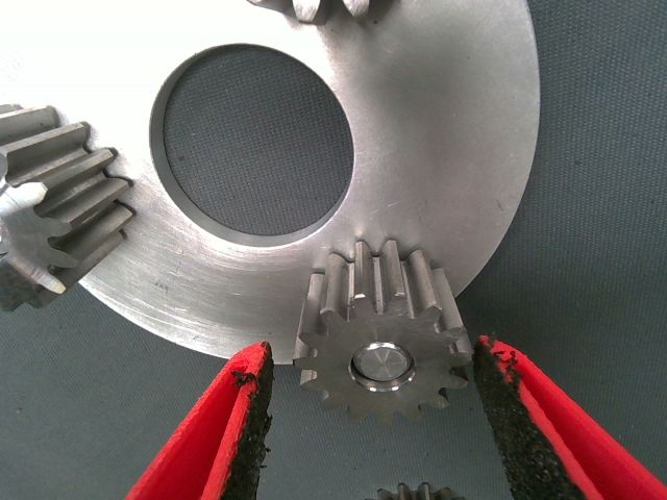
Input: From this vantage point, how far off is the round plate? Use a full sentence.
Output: Along the camera's viewing axis, the round plate is 89 millimeters out.
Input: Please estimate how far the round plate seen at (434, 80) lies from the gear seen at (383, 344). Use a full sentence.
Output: The distance of the round plate seen at (434, 80) from the gear seen at (383, 344) is about 60 millimeters.
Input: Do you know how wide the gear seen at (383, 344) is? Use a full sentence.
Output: Side to side, the width of the gear seen at (383, 344) is about 36 millimeters.
